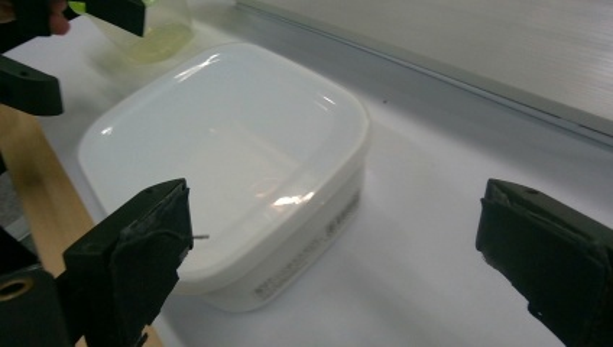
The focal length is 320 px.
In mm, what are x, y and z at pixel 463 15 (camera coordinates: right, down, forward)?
(125, -126, 248)

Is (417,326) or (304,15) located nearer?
(417,326)

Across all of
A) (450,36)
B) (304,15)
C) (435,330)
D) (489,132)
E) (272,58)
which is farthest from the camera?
(304,15)

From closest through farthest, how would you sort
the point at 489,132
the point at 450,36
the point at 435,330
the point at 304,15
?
the point at 435,330
the point at 489,132
the point at 450,36
the point at 304,15

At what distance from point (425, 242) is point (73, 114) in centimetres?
31.0

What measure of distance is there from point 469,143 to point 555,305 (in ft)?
0.474

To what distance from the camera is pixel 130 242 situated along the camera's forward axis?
0.210 ft

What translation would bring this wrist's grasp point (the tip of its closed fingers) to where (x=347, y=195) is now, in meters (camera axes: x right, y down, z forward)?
(0.013, 0.006, 0.055)

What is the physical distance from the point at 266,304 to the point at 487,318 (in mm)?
104

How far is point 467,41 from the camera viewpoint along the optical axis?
0.228 meters

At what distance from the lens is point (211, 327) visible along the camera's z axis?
0.158 m

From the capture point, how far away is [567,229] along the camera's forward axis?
0.213 feet

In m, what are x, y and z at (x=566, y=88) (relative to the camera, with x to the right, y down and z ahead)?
(0.157, -0.051, 0.188)

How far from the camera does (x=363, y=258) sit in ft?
0.543

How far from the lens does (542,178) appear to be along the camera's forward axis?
0.174 metres

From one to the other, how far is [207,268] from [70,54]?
373mm

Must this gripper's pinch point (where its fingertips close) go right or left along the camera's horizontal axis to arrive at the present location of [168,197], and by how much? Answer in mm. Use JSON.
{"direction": "left", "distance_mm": 43}

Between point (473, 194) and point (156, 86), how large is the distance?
7.32 inches

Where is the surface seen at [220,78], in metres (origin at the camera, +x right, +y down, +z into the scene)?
(-0.046, -0.050, 0.167)

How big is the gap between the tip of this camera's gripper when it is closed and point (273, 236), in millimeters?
26

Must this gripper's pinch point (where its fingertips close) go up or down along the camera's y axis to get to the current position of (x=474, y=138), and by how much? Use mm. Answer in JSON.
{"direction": "up", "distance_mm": 29}

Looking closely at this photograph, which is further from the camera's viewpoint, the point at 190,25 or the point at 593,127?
the point at 190,25

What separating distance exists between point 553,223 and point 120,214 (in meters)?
0.095

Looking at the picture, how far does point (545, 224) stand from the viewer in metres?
0.069

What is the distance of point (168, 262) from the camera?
78 mm

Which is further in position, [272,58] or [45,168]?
[45,168]

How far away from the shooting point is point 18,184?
0.243 meters
